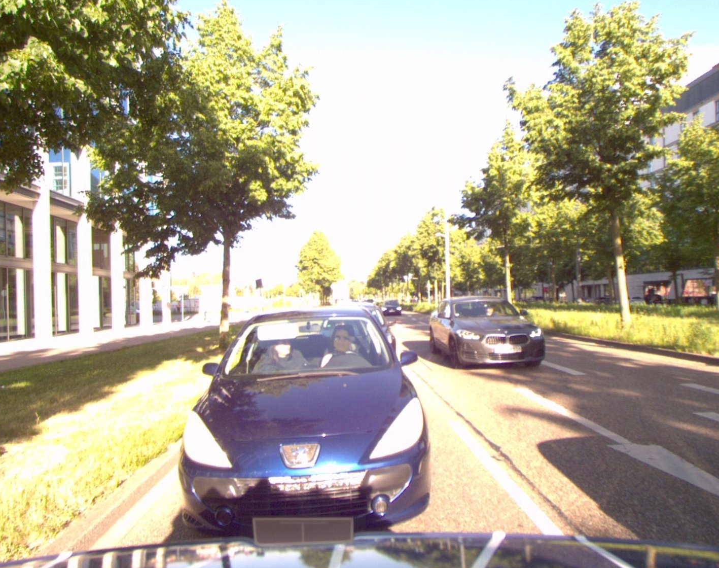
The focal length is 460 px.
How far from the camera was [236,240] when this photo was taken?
686 inches

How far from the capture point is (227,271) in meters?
14.4

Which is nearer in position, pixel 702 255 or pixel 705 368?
pixel 705 368

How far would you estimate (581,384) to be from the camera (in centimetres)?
847

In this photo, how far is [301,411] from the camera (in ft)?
10.4

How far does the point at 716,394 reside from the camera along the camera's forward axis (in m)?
7.37

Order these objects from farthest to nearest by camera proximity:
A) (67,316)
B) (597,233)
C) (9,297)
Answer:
1. (597,233)
2. (67,316)
3. (9,297)

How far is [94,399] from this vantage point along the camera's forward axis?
7738mm

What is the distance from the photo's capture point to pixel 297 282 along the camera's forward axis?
52.6 metres

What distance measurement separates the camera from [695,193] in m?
25.2

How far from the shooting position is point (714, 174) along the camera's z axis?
23.8 m

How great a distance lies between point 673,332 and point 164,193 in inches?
534

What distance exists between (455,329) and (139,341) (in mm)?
16650

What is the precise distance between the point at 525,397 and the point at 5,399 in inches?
348

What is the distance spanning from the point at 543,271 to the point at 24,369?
72.3m

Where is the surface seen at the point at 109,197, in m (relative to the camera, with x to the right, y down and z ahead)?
(-6.75, -2.33, 12.28)

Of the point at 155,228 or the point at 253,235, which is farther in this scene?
the point at 253,235

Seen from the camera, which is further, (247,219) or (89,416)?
(247,219)

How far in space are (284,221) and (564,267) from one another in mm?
54870

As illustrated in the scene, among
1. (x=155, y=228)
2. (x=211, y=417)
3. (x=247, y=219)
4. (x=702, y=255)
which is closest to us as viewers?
(x=211, y=417)

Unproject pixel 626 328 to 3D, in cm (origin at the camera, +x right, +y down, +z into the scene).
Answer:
(803, 137, 1420)

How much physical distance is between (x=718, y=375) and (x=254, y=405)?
30.7 ft

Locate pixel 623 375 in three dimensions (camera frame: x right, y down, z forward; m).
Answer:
(5.07, 1.78, 9.03)
